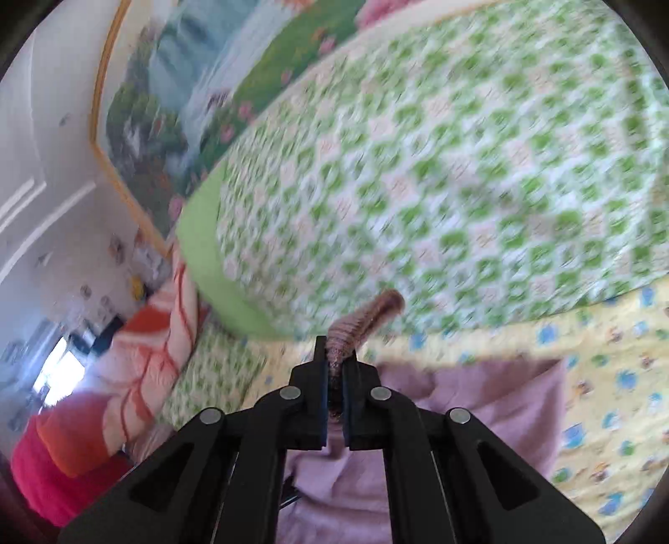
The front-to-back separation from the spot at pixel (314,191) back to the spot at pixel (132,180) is 62 cm.
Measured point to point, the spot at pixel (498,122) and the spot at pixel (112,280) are 311 cm apart.
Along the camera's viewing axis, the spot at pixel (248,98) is 51 cm out.
